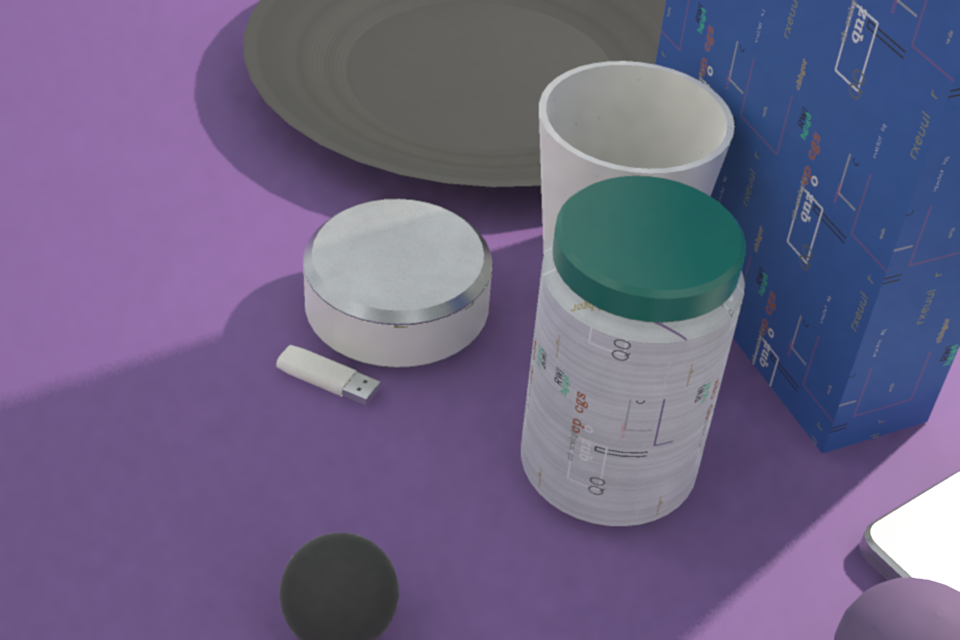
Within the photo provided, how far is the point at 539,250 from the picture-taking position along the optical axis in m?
0.655

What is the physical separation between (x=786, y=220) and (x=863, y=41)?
0.095 m

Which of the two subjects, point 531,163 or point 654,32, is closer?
point 531,163

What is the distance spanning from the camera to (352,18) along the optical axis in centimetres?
79.1

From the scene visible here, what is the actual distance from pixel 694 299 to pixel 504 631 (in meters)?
0.145

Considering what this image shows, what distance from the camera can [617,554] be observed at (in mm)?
522

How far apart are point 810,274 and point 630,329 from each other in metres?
0.123

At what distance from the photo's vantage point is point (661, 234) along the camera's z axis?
1.533 feet

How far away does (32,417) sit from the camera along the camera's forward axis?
0.557 meters

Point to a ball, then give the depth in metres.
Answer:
[339,589], 0.455 metres

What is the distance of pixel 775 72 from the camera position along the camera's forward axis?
21.03 inches

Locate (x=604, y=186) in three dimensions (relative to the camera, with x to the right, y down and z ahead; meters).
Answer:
(0.046, -0.049, 0.486)

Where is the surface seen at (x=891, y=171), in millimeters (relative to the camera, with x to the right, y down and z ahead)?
(149, -54, 479)

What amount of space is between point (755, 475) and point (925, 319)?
9.4cm

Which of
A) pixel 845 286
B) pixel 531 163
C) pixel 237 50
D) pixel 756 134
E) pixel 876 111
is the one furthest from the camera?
pixel 237 50

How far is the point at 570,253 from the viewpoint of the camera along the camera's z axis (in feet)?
1.502

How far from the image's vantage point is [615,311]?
0.453m

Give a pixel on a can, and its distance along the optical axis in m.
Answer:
(397, 283), 0.579 m

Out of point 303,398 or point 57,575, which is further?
point 303,398
